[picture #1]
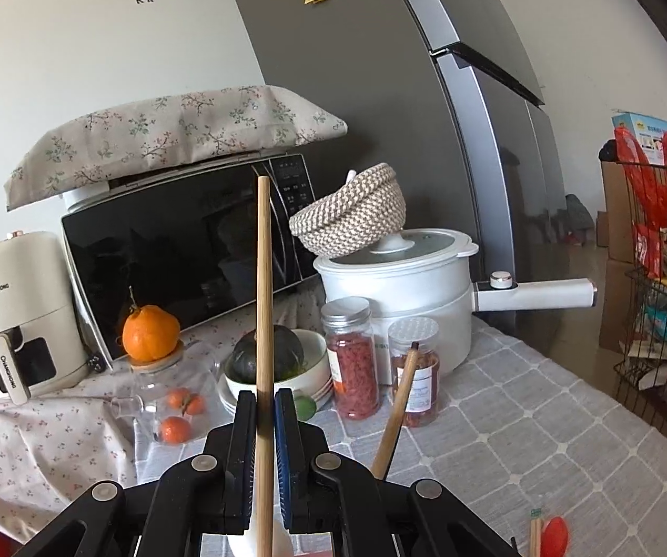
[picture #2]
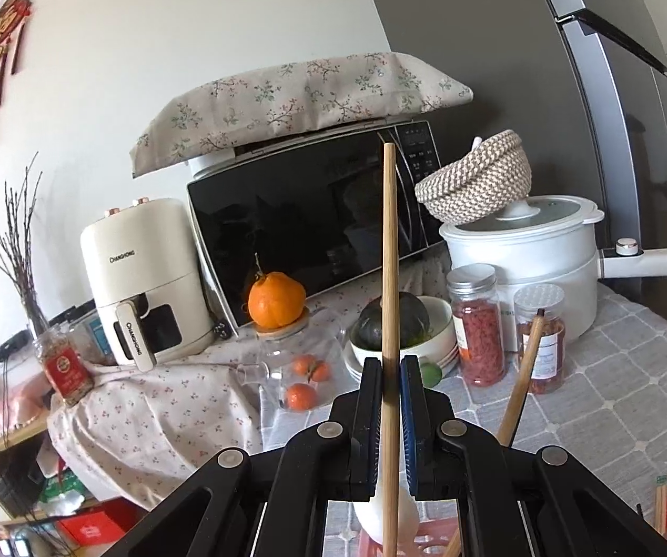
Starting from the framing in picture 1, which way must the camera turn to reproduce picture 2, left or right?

Left.

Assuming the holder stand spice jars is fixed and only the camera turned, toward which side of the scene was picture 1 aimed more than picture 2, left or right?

Right.

